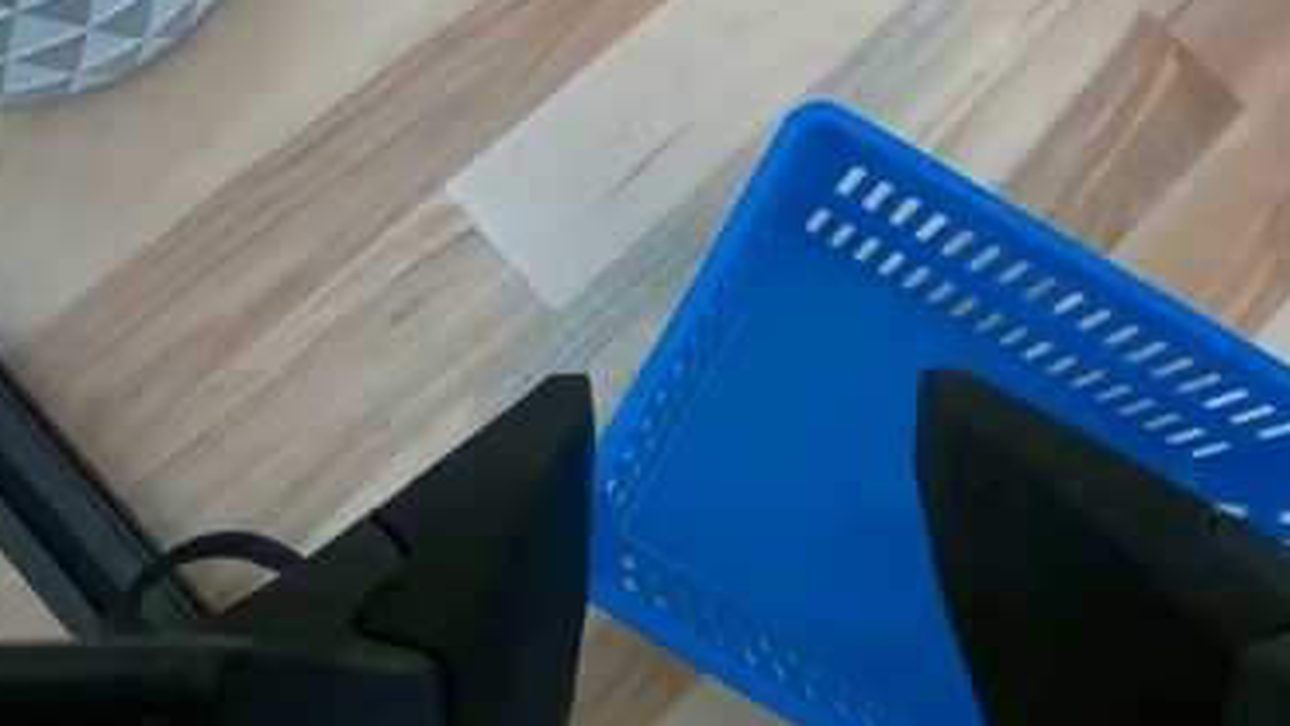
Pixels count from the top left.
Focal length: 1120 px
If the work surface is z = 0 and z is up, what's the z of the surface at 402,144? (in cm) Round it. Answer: 0cm
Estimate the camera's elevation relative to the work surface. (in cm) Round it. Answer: 28cm
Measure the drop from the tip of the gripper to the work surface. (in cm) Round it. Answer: 17cm
